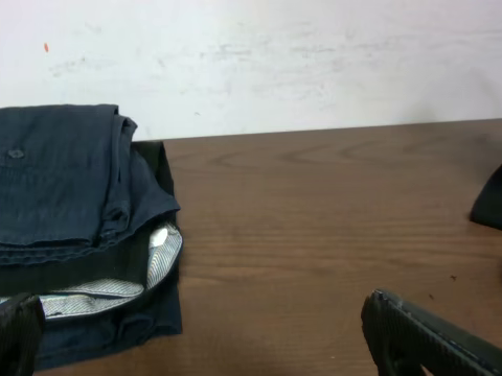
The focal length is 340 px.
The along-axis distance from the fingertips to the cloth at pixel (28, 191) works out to 8 in.
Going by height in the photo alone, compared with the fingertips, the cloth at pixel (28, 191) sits higher.
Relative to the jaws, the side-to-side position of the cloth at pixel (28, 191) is 6 in left.
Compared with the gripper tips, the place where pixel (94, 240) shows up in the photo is higher.
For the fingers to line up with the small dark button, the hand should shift 7 in left.
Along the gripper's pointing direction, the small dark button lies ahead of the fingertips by 9 in.
